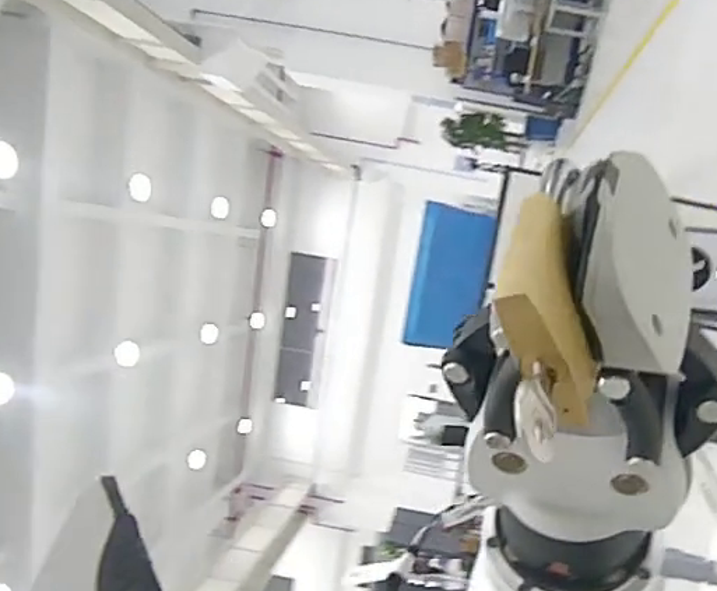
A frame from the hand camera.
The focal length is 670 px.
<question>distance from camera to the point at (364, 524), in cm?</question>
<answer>634.7 centimeters</answer>
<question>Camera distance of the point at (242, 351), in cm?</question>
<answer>665.5 centimeters</answer>
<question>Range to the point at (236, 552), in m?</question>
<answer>6.094 meters</answer>
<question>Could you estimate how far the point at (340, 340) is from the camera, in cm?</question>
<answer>665.1 centimeters</answer>
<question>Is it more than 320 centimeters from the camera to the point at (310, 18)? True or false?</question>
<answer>true</answer>
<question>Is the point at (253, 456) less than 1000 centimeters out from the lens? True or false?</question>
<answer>true</answer>
